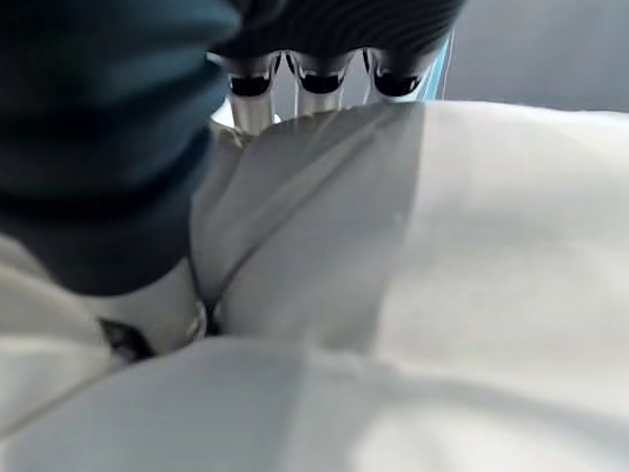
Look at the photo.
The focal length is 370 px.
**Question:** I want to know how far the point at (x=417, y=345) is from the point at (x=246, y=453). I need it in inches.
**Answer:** 2.2 in

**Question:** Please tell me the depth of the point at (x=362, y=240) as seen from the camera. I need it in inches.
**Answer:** 4.6 in

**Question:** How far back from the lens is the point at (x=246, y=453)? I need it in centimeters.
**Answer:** 9.3 cm

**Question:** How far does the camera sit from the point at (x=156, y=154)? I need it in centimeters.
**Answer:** 6.7 cm

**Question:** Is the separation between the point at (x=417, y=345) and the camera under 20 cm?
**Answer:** yep

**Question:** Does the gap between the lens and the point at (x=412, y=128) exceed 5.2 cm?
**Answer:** yep

